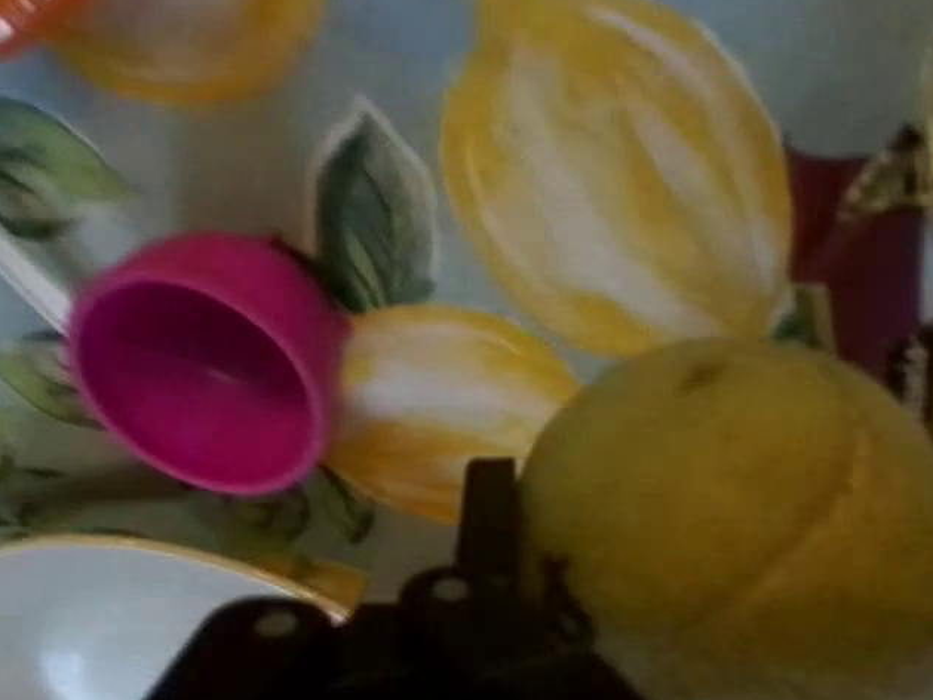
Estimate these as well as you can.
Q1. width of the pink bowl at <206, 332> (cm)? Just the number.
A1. 5.9

